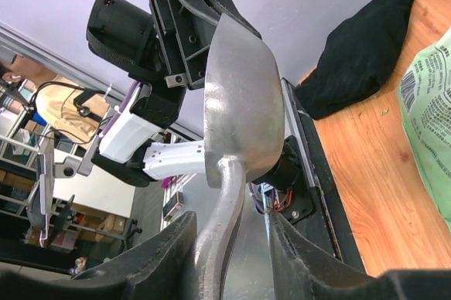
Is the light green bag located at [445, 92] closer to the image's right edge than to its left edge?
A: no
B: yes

B

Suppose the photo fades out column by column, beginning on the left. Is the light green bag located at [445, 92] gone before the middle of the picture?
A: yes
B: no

B

